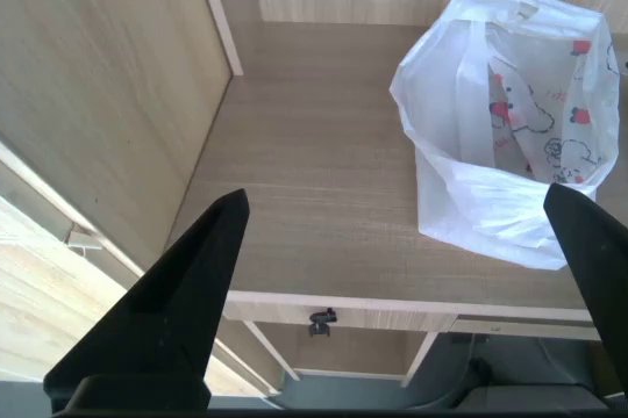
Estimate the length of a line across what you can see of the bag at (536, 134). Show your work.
Physical size ≈ 19.4 cm
Edges: (406, 134), (619, 134)
Size in the image = 619 - 406 = 213 px
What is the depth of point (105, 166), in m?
0.299
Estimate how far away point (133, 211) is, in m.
0.336
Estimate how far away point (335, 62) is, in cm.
55.0
